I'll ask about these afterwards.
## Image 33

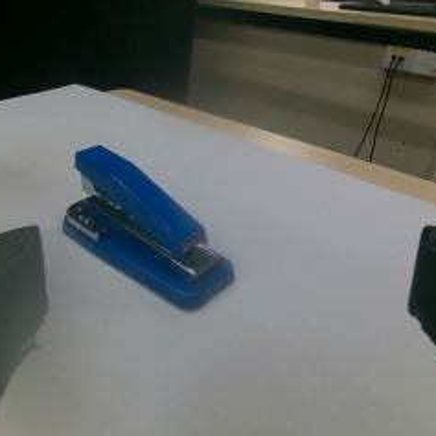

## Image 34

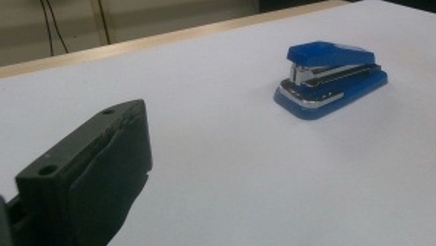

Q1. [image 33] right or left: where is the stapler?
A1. left

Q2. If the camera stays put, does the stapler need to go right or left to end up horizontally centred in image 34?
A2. left

